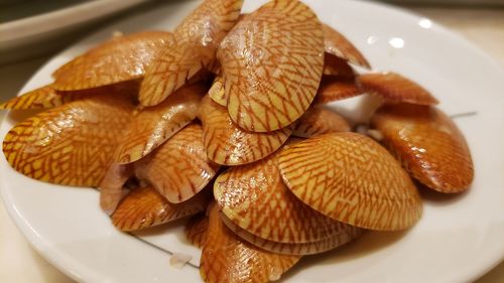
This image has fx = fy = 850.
<question>What would a ruler say the brown striped shell at (x=351, y=181) is, lengthwise, in cm? Number only.</question>
<answer>4.7</answer>
<question>From this vantage point, how far off is the brown striped shell at (x=351, y=181), in cm? Number only.</question>
<answer>26.3</answer>
